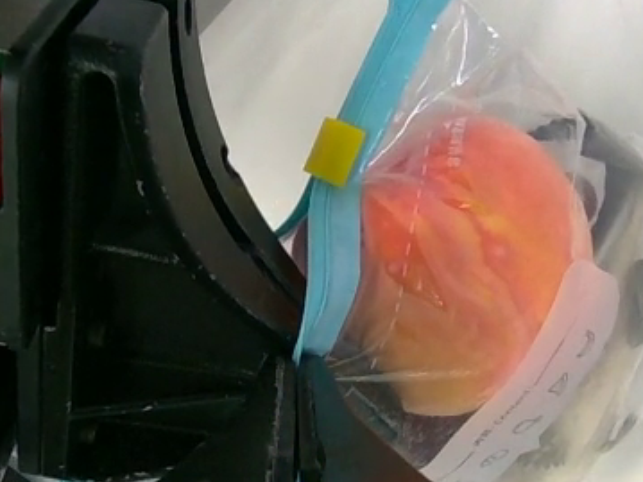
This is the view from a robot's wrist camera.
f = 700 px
If this photo were flipped vertically, which side would the peach be on, right or left? right
Which side should I shove the peach from, right or left, so it slides out of the frame across the closer side edge? left
